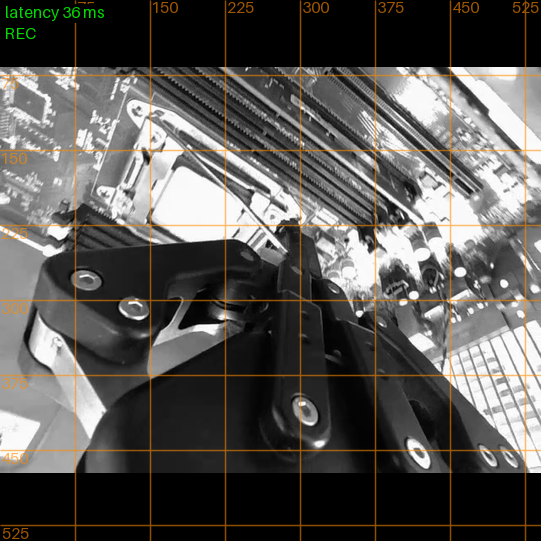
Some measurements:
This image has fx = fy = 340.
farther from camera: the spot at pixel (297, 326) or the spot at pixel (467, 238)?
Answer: spot at pixel (467, 238)
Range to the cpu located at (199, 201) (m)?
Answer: 0.178
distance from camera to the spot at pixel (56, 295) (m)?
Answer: 0.070
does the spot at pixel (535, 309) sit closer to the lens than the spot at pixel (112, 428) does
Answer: no
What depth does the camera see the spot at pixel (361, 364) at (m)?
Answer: 0.085
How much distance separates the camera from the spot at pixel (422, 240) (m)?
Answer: 0.185
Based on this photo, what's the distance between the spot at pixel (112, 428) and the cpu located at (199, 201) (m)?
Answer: 0.139
